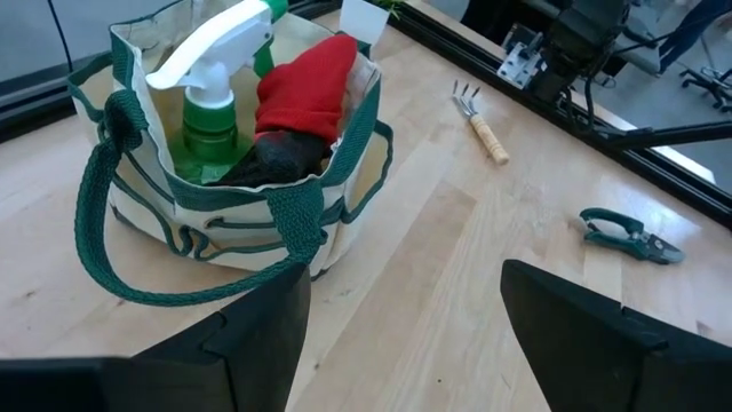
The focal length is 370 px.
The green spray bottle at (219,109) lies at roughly nine inches from the camera.
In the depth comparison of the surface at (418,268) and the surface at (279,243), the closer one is the surface at (279,243).
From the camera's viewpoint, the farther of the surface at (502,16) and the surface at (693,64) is the surface at (693,64).
